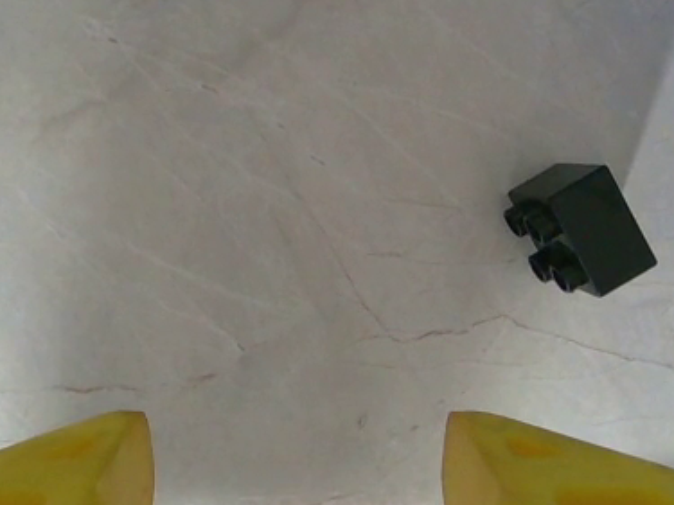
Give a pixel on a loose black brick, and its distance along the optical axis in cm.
(583, 229), 19.5 cm
